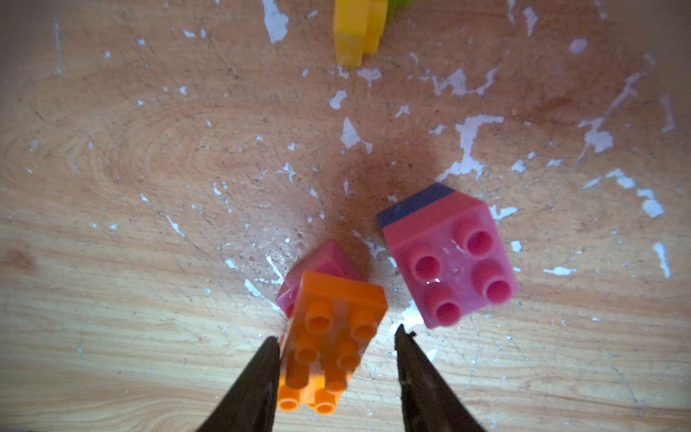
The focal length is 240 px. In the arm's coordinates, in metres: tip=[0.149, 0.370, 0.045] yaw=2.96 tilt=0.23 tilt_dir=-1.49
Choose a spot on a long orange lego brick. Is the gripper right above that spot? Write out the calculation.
Long orange lego brick: pixel (328, 337)
Going straight down, the gripper lands at: (340, 349)
Offset right in the image ≈ -0.003 m
Offset up in the image ≈ 0.012 m
Image right, in the arm's axes = (cos(yaw), sin(yaw)) = (cos(2.96), sin(2.96)) = (-0.984, 0.181)
Image up, in the arm's axes = (-sin(yaw), cos(yaw)) = (-0.181, -0.984)
Move = offset right × image right + offset up × image up = -0.003 × (-0.984, 0.181) + 0.012 × (-0.181, -0.984) = (0.001, -0.012) m
New position = tip + move = (0.149, 0.370) + (0.001, -0.012) = (0.150, 0.358) m
Length of the move = √(0.001² + (-0.012)²) = 0.012 m
Lined up (within 0.02 m)? 0.012 < 0.02, so yes
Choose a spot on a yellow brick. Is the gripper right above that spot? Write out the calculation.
Yellow brick: pixel (357, 33)
Going straight down, the gripper lands at: (340, 349)
Offset right in the image ≈ 0.005 m
Offset up in the image ≈ 0.102 m
Image right, in the arm's axes = (cos(yaw), sin(yaw)) = (cos(2.96), sin(2.96)) = (-0.984, 0.181)
Image up, in the arm's axes = (-sin(yaw), cos(yaw)) = (-0.181, -0.984)
Move = offset right × image right + offset up × image up = 0.005 × (-0.984, 0.181) + 0.102 × (-0.181, -0.984) = (-0.023, -0.099) m
New position = tip + move = (0.149, 0.370) + (-0.023, -0.099) = (0.126, 0.271) m
Length of the move = √((-0.023)² + (-0.099)²) = 0.102 m
Lined up (within 0.02 m)? 0.102 ≥ 0.02, so no
